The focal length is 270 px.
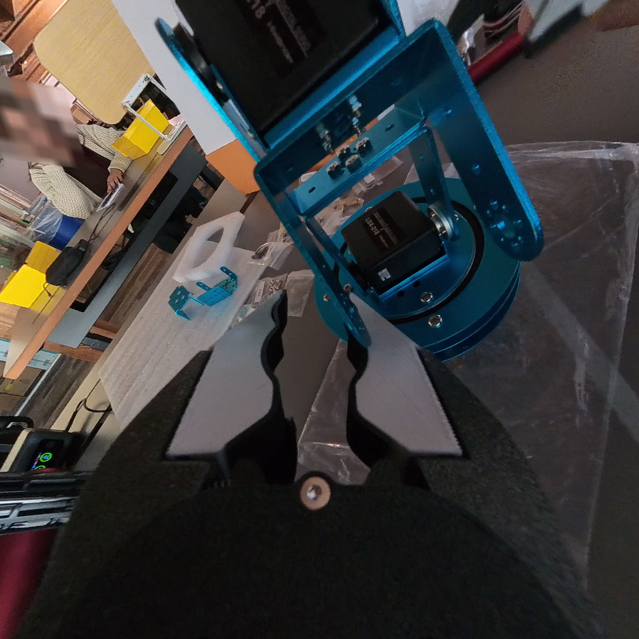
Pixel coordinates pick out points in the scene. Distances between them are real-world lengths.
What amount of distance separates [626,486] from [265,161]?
0.692 ft

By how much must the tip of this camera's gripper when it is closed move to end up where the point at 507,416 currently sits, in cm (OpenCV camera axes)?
(11.4, 7.3, 1.0)

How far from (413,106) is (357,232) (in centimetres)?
6.5

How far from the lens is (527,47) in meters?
0.095

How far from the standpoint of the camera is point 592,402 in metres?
0.146

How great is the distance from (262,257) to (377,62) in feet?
1.028

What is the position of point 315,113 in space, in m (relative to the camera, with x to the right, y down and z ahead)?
(-0.001, -0.055, 0.071)

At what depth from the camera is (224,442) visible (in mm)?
64

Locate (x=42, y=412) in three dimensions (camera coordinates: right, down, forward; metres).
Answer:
(-2.837, 0.957, 2.748)

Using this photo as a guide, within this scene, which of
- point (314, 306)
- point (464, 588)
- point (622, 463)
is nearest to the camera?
point (464, 588)

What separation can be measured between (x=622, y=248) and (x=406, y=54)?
196 mm

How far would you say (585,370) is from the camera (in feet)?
0.501

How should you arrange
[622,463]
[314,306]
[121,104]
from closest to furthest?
[622,463] → [314,306] → [121,104]

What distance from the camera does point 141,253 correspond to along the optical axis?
1093mm

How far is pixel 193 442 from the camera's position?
64mm

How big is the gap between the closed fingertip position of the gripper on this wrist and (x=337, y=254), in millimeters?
25

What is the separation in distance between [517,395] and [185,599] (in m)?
0.188

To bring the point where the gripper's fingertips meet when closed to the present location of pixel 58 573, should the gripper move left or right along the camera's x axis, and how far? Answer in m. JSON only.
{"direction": "left", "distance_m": 0.044}

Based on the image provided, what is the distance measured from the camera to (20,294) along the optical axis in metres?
1.173

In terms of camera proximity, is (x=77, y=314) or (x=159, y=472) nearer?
(x=159, y=472)

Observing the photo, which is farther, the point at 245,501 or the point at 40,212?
the point at 40,212

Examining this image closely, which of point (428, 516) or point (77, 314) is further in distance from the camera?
point (77, 314)

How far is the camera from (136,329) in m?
0.493

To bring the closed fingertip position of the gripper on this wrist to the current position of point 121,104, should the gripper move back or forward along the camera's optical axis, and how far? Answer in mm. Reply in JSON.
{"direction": "forward", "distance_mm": 781}

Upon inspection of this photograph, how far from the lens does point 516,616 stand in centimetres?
3.8

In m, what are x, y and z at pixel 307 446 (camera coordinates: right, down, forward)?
(-0.010, 0.106, 0.224)

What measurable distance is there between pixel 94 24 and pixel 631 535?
145.2 cm
